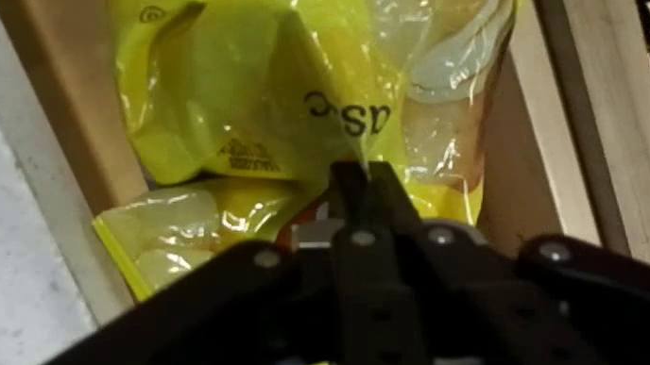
From the camera, how far is the spot at (348,41) in mm?
157
Camera-to-spot at (192,301) range in mm?
108
Can you estimate how far the spot at (348,41) is from the spot at (608,241) in mm?
142
I'm checking: the spot at (160,229) further than 100 mm from the camera?
Yep.
